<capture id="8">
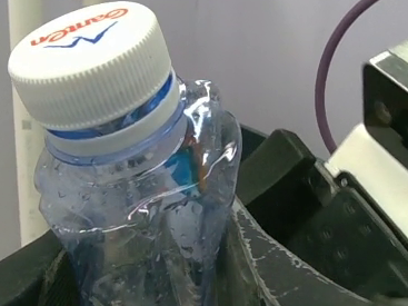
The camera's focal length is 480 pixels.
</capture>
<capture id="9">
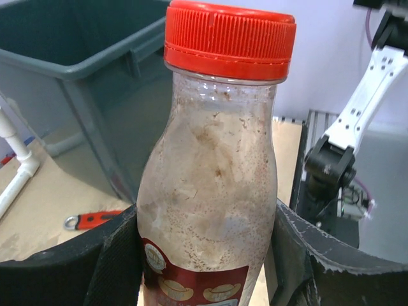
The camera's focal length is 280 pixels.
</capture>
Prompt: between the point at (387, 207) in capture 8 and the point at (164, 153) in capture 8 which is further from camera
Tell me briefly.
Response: Probably the point at (387, 207) in capture 8.

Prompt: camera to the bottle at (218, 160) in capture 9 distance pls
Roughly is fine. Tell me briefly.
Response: 9 centimetres or so.

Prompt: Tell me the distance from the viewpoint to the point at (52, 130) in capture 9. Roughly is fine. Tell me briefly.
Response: Roughly 50 centimetres from the viewpoint.

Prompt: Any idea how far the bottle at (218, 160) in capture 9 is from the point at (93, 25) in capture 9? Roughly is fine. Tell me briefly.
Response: Around 65 centimetres, point to point.

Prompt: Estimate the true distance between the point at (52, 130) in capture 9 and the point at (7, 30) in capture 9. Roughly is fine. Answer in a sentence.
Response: That's roughly 20 centimetres.

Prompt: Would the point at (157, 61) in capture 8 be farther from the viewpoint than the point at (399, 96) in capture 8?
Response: No.

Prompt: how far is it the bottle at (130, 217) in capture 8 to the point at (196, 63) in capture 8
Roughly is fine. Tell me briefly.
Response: ~109 centimetres

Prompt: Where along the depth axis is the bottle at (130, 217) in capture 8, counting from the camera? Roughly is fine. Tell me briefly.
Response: About 10 centimetres from the camera.

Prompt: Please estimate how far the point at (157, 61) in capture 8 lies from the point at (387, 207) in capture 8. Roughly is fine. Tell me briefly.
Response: Roughly 14 centimetres in a straight line.

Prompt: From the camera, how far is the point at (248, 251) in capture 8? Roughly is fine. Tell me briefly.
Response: Roughly 10 centimetres from the viewpoint.

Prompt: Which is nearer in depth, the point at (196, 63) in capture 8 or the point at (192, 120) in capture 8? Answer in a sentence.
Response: The point at (192, 120) in capture 8 is closer to the camera.

